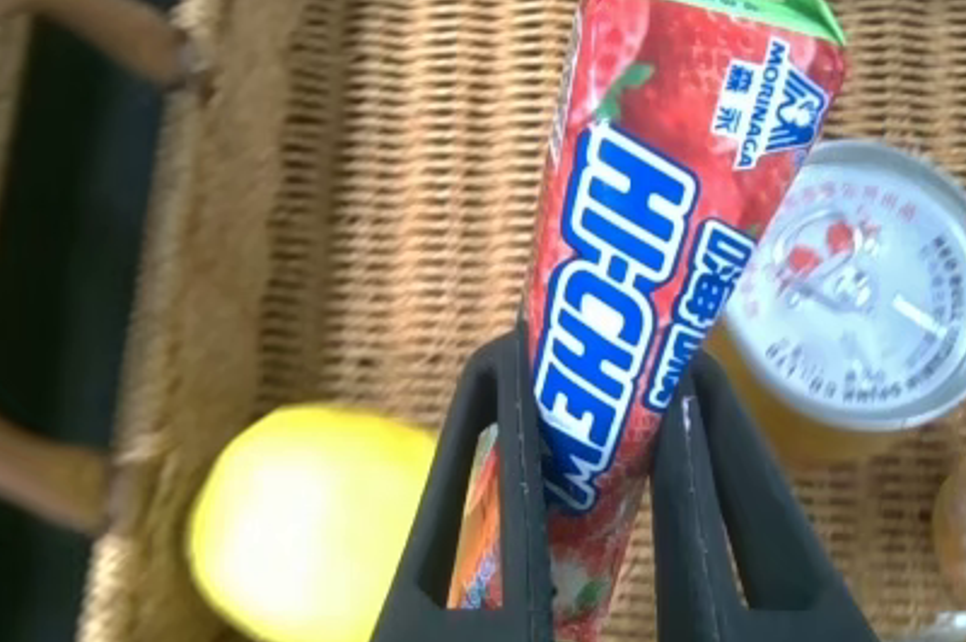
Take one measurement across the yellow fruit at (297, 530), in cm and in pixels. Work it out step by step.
Actual span ≈ 5.6 cm
Opposite edges: (259, 639), (340, 410)
Apparent span = sqrt((340 - 259)^2 + (639 - 410)^2) = 243 px
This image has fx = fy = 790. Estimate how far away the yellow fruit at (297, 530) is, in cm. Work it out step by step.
Distance from the camera = focal length * actual span / apparent span = 790 * 5.6 / 243 = 18.2 cm
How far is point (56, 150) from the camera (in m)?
0.257
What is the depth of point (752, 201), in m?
0.088
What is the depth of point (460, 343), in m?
0.248
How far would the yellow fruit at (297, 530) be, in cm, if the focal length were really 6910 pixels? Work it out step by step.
Distance from the camera = focal length * actual span / apparent span = 6910 * 5.6 / 243 = 159.2 cm
